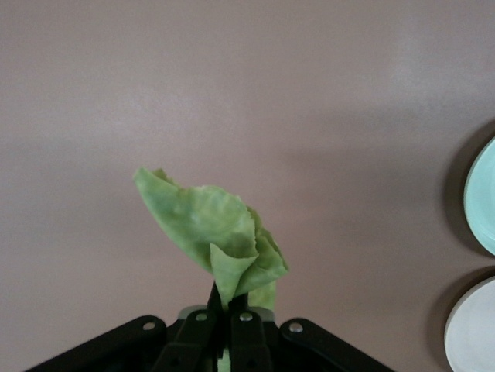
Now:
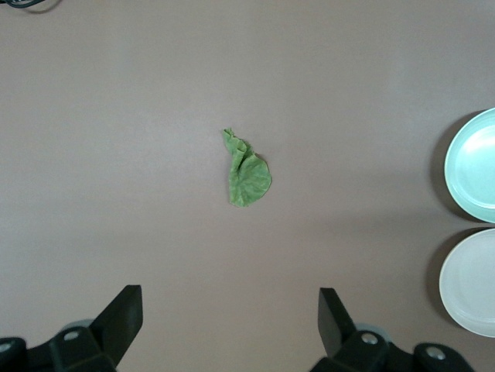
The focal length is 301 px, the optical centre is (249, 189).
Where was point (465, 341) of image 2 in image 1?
out of view
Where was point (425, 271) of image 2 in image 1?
[426, 317]
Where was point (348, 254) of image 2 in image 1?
[330, 299]
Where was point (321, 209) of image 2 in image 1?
[295, 243]
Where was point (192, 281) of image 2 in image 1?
hidden
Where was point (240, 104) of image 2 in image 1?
[179, 97]
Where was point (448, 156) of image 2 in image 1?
[471, 177]
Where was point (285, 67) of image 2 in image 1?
[244, 40]
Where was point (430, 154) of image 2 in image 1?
[445, 171]
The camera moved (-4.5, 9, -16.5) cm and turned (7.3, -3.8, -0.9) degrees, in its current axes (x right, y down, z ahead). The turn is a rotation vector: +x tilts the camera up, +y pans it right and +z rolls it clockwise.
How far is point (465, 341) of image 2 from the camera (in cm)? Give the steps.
Same point in image 1: out of view, so can't triangulate
Depth ≈ 55.8 cm
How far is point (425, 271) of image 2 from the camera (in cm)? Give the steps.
Same point in image 1: (426, 317)
Lens distortion: small
Without the rotation = (426, 317) rotated by (-7.3, 3.8, 0.9) degrees = (465, 376)
Disparity in y = 376 - 271 = 105 px
Pixels from centre = 376 - 189 = 187 px
Depth = (focal length × move down - pixels from centre × move ahead) / disparity = (301 × 9 - 187 × (-16.5)) / 105 = (2709 - (-3085.5)) / 105 = 5794.5 / 105 = 55.2 cm
